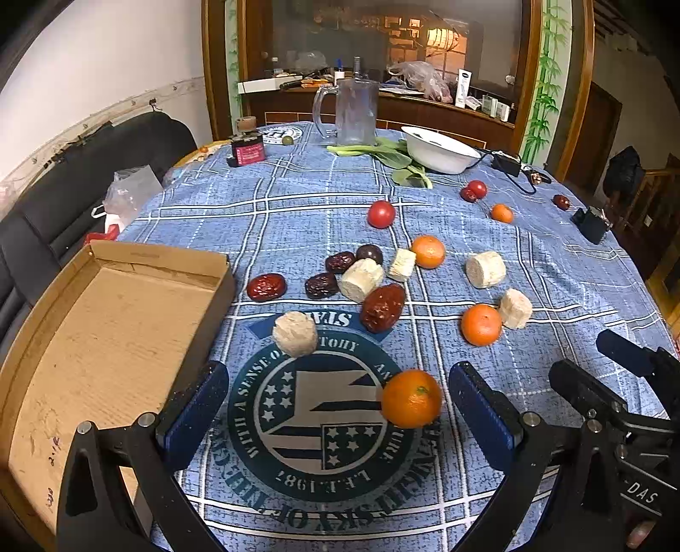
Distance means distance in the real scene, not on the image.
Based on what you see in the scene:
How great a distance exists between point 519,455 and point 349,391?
0.120m

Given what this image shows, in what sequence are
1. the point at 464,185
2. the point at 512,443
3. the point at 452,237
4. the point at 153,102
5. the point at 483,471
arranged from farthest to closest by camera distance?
the point at 153,102
the point at 464,185
the point at 452,237
the point at 483,471
the point at 512,443

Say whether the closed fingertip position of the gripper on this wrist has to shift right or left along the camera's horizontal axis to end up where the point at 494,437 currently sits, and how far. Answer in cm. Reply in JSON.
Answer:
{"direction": "right", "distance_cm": 5.1}

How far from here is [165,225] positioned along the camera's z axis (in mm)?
279

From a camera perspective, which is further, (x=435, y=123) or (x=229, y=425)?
(x=435, y=123)

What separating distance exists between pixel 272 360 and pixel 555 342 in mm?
252

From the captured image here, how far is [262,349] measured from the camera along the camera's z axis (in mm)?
176

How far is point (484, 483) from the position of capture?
0.360ft

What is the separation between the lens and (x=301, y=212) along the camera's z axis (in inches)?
11.73

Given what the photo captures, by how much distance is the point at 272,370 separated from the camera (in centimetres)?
16.7

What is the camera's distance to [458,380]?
98mm

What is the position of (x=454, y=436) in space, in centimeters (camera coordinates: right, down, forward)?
(7.4, 9.6, 13.5)

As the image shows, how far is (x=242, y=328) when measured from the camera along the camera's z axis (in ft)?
0.619

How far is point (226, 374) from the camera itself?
107 mm

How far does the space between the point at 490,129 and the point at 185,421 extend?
1136mm

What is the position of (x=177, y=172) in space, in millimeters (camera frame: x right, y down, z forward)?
(-639, -451, 815)

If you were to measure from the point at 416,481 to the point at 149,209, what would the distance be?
1.430 ft

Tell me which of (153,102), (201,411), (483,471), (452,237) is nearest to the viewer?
(201,411)

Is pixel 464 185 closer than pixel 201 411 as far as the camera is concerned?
No

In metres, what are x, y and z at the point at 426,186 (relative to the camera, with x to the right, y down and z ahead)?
(0.135, -0.154, 0.368)

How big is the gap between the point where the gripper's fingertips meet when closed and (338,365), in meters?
0.046

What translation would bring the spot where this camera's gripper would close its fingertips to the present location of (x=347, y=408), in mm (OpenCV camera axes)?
(5, 42, 20)

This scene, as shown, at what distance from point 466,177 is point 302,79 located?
40.65 inches

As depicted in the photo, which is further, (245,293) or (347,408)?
(245,293)

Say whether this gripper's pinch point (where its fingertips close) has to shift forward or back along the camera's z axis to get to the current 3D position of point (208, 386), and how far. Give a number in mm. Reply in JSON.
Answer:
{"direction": "back", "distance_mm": 43}

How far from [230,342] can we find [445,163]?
41.1 centimetres

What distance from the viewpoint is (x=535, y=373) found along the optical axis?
0.532 feet
